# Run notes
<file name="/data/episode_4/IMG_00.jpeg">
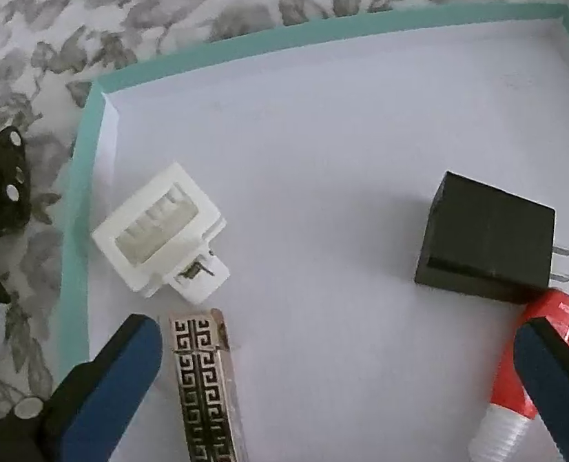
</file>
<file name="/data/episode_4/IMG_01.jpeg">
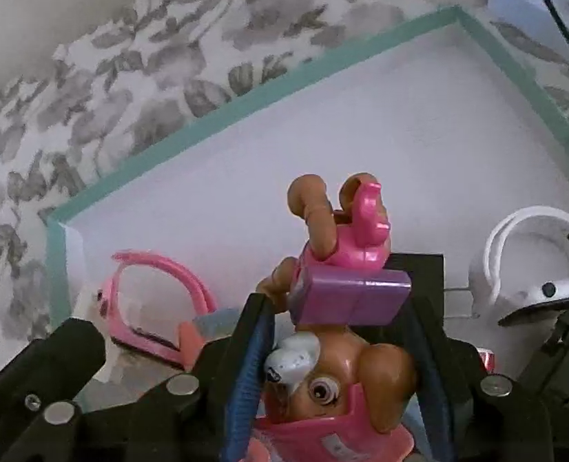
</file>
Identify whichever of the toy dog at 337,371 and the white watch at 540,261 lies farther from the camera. The white watch
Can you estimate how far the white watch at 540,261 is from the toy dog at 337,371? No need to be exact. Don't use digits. Five inches
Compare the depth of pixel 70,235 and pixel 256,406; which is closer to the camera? Pixel 256,406
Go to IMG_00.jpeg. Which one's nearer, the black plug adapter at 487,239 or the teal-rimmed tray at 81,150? The black plug adapter
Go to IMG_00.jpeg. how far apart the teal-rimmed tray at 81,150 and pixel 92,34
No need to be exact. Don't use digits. Six inches
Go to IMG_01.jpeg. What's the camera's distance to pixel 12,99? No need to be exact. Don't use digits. Sixteen inches
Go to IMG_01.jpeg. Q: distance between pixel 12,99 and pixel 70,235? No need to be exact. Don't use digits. Eleven inches
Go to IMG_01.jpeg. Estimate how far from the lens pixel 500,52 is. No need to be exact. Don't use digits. Eight inches
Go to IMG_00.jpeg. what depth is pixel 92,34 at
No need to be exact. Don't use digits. Eleven inches
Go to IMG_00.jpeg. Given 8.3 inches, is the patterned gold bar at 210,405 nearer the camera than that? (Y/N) Y
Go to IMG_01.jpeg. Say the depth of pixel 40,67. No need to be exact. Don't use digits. Sixteen inches
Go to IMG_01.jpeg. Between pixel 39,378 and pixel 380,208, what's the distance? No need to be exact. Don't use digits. Four inches
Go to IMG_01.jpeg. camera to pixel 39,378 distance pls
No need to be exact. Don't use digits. Four inches
